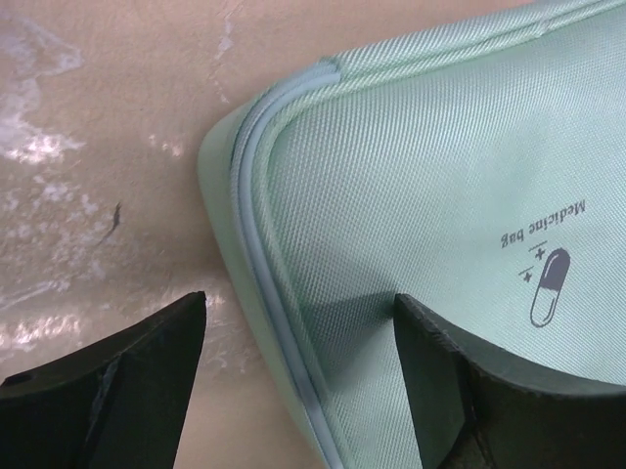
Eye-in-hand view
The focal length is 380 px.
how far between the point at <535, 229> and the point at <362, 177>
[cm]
9.4
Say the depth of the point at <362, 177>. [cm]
12.8
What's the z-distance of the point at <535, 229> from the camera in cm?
17.0
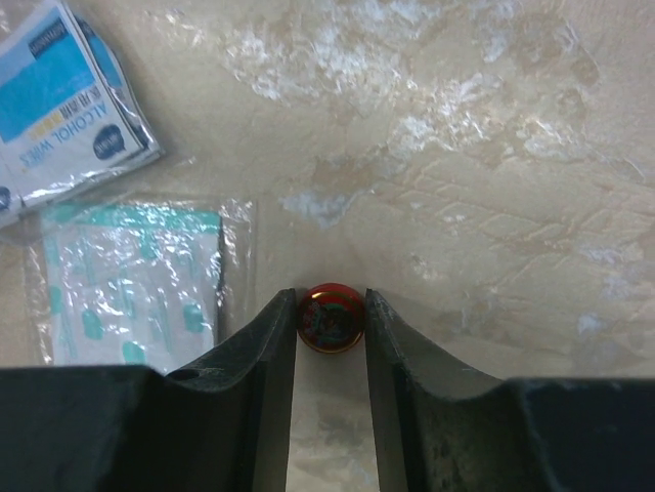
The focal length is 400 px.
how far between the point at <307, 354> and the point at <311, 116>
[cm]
8.9
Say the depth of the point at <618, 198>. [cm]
14.0
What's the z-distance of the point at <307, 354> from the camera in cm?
15.9
